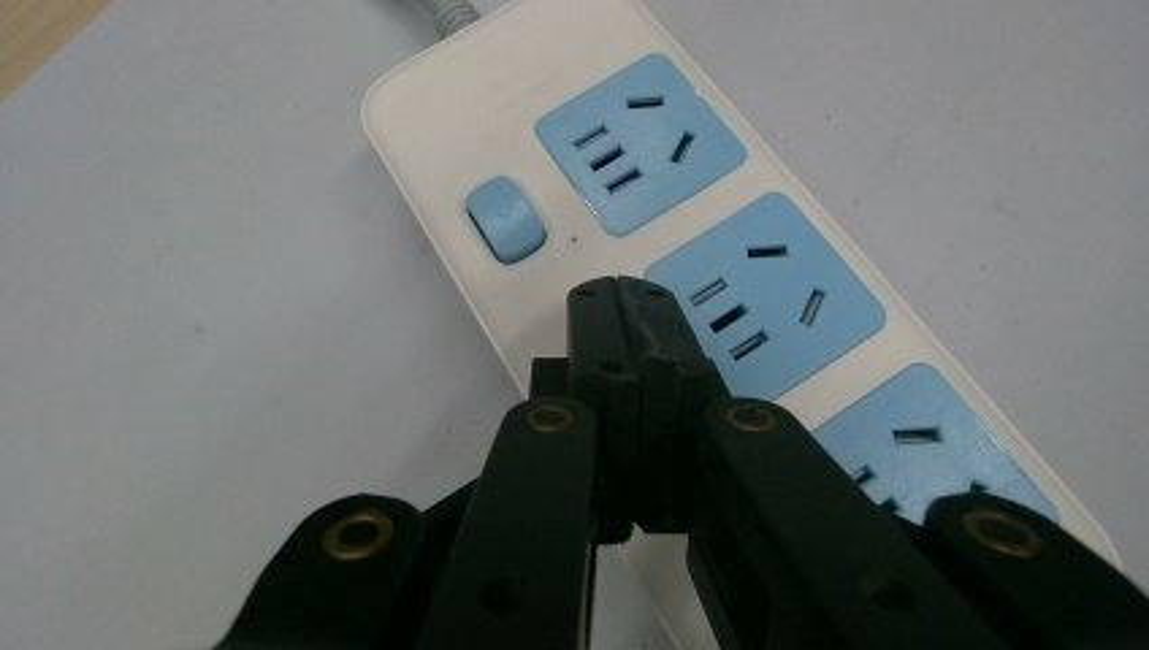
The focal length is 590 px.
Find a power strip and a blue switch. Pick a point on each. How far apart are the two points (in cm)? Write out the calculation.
Power strip: pixel (583, 169), depth: about 12.5 cm
Blue switch: pixel (499, 209), depth: about 12.1 cm
Offset across the image: about 2.0 cm
Depth offset = 12.5 - 12.1 = 0.4 cm
Distance = sqrt(offset across the image^2 + depth offset^2) = sqrt(2.0^2 + 0.4^2) = 2.0 cm
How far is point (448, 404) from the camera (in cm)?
14.2
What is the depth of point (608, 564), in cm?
12.8
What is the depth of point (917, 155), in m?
0.16
